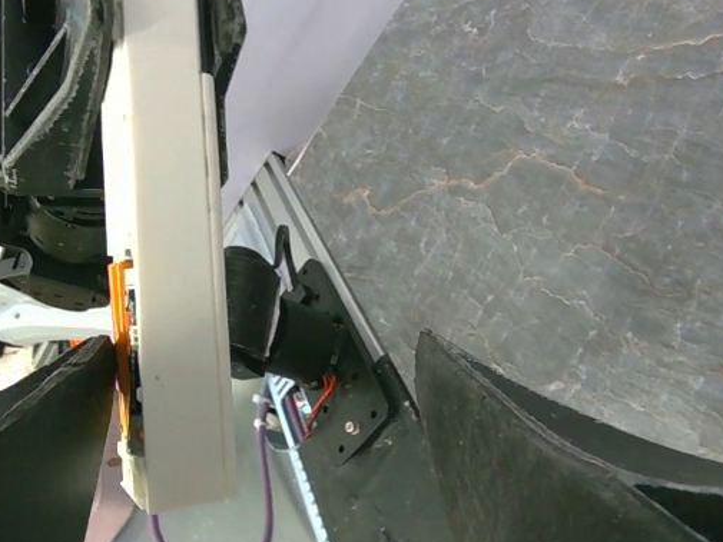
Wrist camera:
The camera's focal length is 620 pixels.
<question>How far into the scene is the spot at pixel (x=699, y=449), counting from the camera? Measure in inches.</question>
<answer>12</answer>
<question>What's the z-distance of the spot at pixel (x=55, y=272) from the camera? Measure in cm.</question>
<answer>31</answer>
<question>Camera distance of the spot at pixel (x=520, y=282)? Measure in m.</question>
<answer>0.42</answer>
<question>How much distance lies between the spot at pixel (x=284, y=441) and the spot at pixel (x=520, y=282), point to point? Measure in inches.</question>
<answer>10</answer>
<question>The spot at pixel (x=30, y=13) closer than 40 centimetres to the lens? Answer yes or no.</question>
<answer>Yes.</answer>
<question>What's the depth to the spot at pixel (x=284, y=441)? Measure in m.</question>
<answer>0.54</answer>
